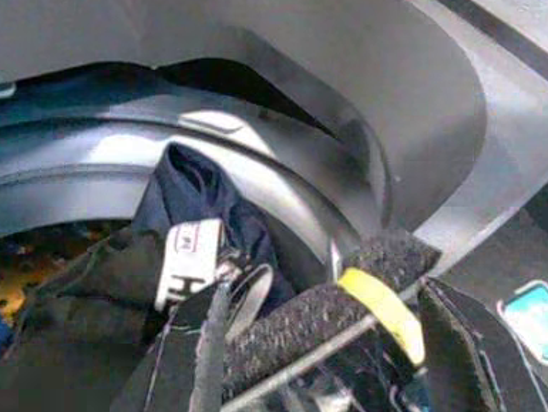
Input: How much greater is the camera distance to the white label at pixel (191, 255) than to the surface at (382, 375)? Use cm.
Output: ~21.4 cm
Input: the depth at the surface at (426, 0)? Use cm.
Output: ~29.9 cm
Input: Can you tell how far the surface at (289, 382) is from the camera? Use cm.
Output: ~12.3 cm
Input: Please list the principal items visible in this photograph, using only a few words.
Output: Washing machine drum, dark fabric, white label, gripper with yellow band
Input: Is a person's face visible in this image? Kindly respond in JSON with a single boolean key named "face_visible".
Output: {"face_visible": false}
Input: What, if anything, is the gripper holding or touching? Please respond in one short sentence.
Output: The gripper appears to be touching a dark piece of fabric.
